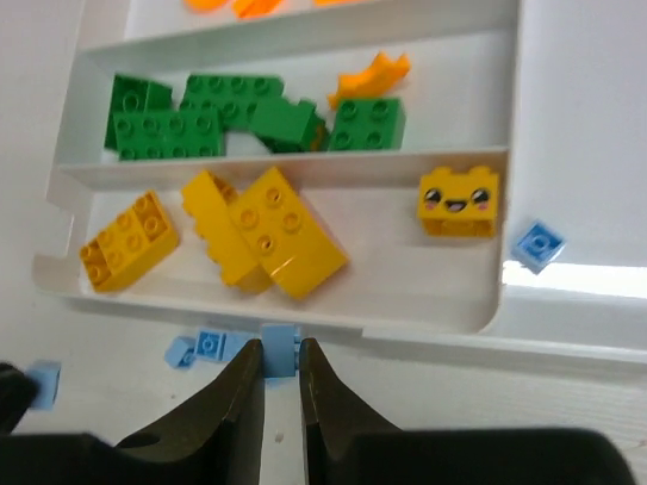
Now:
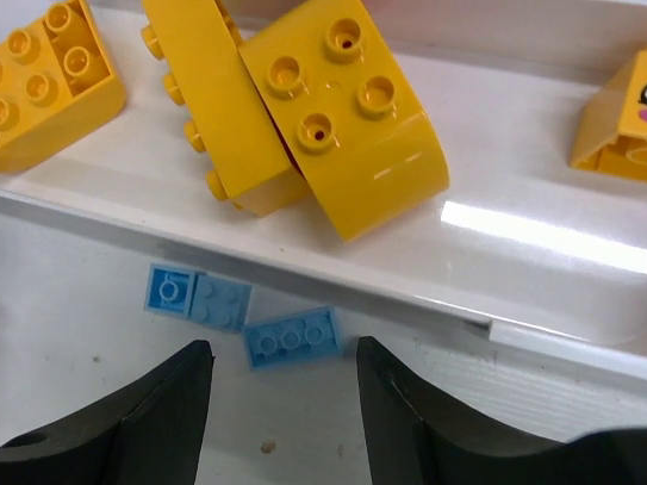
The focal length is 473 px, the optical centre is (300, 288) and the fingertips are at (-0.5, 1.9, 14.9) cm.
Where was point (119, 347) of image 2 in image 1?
[184, 386]
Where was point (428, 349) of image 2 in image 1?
[366, 360]
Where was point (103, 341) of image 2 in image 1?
[175, 384]
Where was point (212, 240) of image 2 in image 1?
[230, 311]
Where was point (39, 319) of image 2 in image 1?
[140, 376]
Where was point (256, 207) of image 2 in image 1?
[251, 288]
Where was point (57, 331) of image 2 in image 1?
[150, 382]
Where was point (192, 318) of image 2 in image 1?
[222, 359]
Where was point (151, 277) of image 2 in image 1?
[199, 338]
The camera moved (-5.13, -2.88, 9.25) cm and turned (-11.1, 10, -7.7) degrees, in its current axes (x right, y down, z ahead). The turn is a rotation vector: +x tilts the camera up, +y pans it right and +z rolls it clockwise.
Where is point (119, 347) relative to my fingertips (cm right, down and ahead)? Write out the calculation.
In image 1: (184, 386)
Lens distortion: small
Without the rotation = (184, 386) rotated by (11.1, -10, 7.7) degrees = (88, 273)
Disparity in y = 273 - 347 = -74 px
Pixels from centre = 273 - 288 = -15 px
Depth = (focal length × move down - pixels from centre × move ahead) / disparity = (473 × (-2.88) - (-15) × 9.25) / (-74) = (-1362.24 - (-138.75)) / (-74) = -1223.49 / (-74) = 16.5 cm
Right of the camera = (x - centre x) × depth / focal length = (119 - 300) × 16.5 / 473 = -6.3 cm
Down from the camera = (y - centre y) × depth / focal length = (347 - 288) × 16.5 / 473 = 2.1 cm
Offset = (right, down, depth) - fingertips = (-6.3, 2.1, 16.5) - (-0.5, 1.9, 14.9) = (-5.8, 0.2, 1.6) cm
Would closing now pinch that exact spot? no
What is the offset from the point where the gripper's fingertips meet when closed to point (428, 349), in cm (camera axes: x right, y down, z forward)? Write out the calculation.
In image 1: (366, 360)
Lens distortion: small
Without the rotation = (366, 360) rotated by (11.1, -10, 7.7) degrees = (279, 270)
Disparity in x = 279 - 428 = -149 px
Pixels from centre = 279 - 300 = -21 px
Depth = (focal length × move right - pixels from centre × move ahead) / disparity = (473 × (-5.13) - (-21) × 9.25) / (-149) = (-2426.49 - (-194.25)) / (-149) = -2232.24 / (-149) = 15.0 cm
Right of the camera = (x - centre x) × depth / focal length = (428 - 300) × 15.0 / 473 = 4.1 cm
Down from the camera = (y - centre y) × depth / focal length = (349 - 288) × 15.0 / 473 = 1.9 cm
Offset = (right, down, depth) - fingertips = (4.1, 1.9, 15.0) - (-0.5, 1.9, 14.9) = (4.6, 0.0, 0.1) cm
Would closing now pinch that exact spot? maybe
